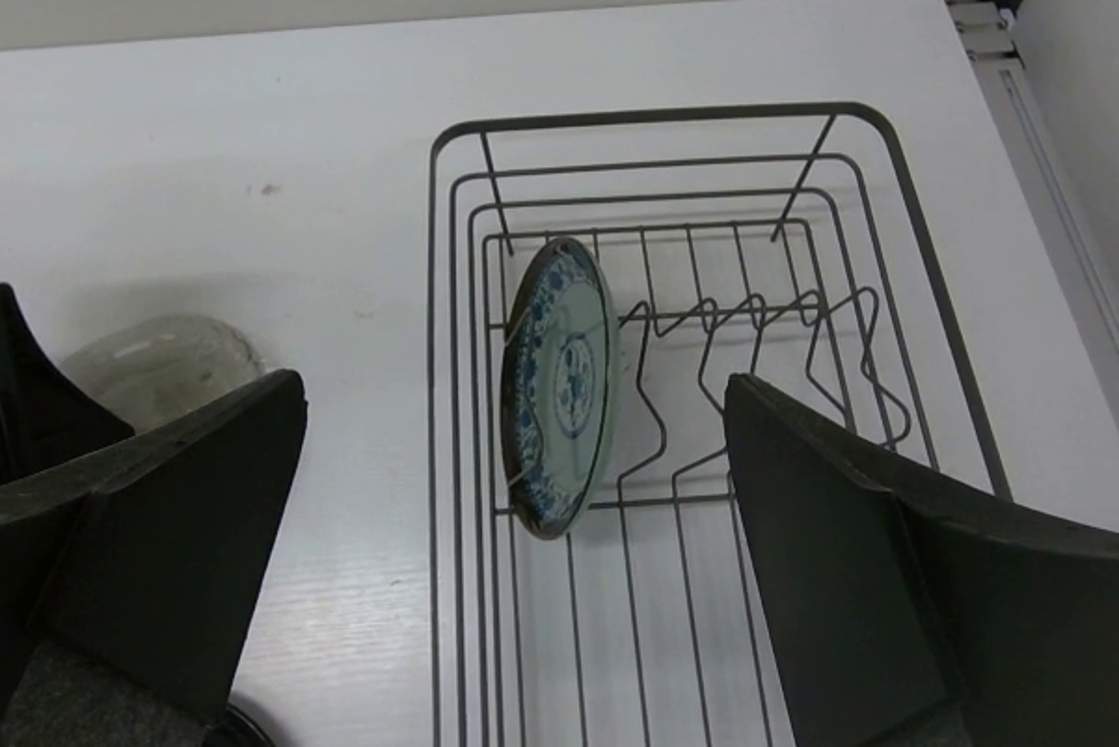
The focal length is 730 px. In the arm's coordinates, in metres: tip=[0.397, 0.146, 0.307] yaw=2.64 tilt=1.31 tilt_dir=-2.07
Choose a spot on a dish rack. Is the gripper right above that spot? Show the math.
Dish rack: at (743, 246)
Going straight down, the gripper lands at: (549, 533)
Offset right in the picture ≈ 0.128 m
Offset up in the picture ≈ 0.191 m
Picture right, in the arm's axes = (cos(yaw), sin(yaw)) = (cos(2.64), sin(2.64)) = (-0.877, 0.481)
Picture up, in the arm's axes = (-sin(yaw), cos(yaw)) = (-0.481, -0.877)
Move = offset right * picture right + offset up * picture up = 0.128 * (-0.877, 0.481) + 0.191 * (-0.481, -0.877) = (-0.204, -0.106) m
Target = tip + move = (0.397, 0.146) + (-0.204, -0.106) = (0.193, 0.040) m
Length of the move = sqrt((-0.204)^2 + (-0.106)^2) = 0.230 m
Lined up (within 0.02 m)? 0.230 >= 0.02, so no
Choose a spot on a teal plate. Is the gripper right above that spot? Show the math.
Teal plate: at (557, 393)
Going straight down, the gripper lands at: (549, 533)
Offset right in the picture ≈ 0.004 m
Offset up in the picture ≈ 0.072 m
Picture right, in the arm's axes = (cos(yaw), sin(yaw)) = (cos(2.64), sin(2.64)) = (-0.877, 0.481)
Picture up, in the arm's axes = (-sin(yaw), cos(yaw)) = (-0.481, -0.877)
Move = offset right * picture right + offset up * picture up = 0.004 * (-0.877, 0.481) + 0.072 * (-0.481, -0.877) = (-0.038, -0.061) m
Target = tip + move = (0.397, 0.146) + (-0.038, -0.061) = (0.359, 0.085) m
Length of the move = sqrt((-0.038)^2 + (-0.061)^2) = 0.072 m
Lined up (within 0.02 m)? 0.072 >= 0.02, so no
